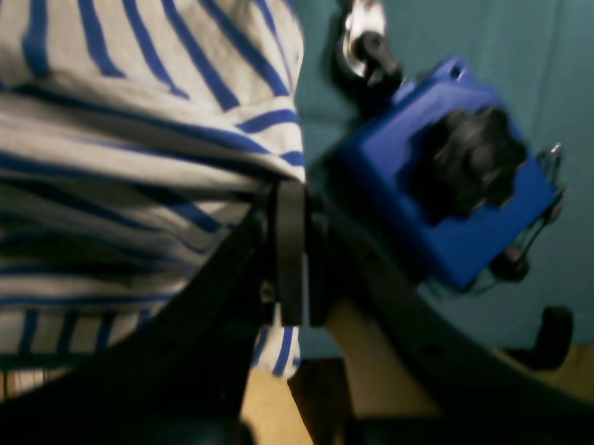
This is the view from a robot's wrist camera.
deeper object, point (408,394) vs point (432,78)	point (432,78)
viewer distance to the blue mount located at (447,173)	18.6 cm
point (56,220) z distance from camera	15.8 cm
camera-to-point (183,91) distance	16.1 cm
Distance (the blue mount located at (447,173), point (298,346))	14.1 cm
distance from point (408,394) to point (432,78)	19.7 cm
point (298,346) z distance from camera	22.3 cm
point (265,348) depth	21.1 cm
